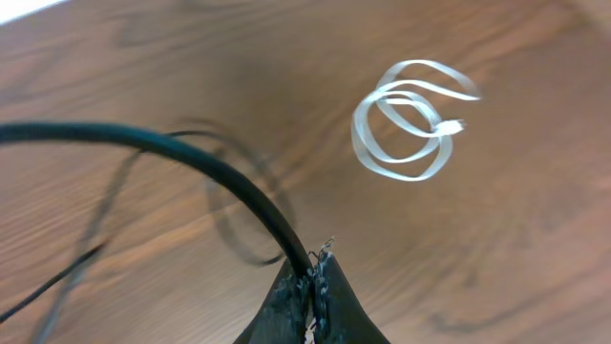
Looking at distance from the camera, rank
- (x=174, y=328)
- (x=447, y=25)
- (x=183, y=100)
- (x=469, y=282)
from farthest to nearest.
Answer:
(x=447, y=25) → (x=183, y=100) → (x=469, y=282) → (x=174, y=328)

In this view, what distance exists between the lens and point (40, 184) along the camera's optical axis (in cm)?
31.8

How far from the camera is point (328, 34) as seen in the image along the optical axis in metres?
0.38

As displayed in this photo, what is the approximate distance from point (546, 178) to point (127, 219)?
45.6cm

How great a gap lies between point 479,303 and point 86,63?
503 mm

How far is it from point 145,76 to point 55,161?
0.13m

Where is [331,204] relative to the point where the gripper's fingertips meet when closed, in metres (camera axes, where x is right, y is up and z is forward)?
(0.031, 0.000, 0.233)

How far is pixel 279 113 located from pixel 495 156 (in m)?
0.25

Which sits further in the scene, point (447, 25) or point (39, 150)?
point (447, 25)

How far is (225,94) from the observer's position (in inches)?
14.00

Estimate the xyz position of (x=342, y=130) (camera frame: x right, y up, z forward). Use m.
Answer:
(0.045, 0.045, 0.351)

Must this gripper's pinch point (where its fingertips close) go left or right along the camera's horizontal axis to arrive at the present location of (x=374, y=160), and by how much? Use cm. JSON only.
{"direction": "right", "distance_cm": 8.0}

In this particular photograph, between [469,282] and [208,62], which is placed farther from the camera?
[208,62]

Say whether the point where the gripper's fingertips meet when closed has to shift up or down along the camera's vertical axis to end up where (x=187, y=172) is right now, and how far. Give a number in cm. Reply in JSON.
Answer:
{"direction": "up", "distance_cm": 3.3}

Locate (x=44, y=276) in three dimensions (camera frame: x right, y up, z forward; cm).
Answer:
(-24.8, -10.2, 29.5)

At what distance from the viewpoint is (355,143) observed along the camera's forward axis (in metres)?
0.35

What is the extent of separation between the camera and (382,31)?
1.277 feet

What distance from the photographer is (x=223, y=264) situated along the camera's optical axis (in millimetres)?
306

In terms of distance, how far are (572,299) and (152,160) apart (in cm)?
45.8

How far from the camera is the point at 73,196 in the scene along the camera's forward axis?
31.7 centimetres

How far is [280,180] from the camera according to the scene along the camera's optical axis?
1.088 feet

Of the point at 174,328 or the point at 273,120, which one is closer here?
the point at 174,328

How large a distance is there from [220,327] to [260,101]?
0.778 ft

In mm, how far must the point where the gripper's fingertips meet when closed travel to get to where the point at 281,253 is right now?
223

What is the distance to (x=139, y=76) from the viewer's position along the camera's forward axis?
0.36 metres

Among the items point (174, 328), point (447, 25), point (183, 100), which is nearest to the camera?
point (174, 328)

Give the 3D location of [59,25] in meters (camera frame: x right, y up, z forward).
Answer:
(-0.293, 0.175, 0.369)
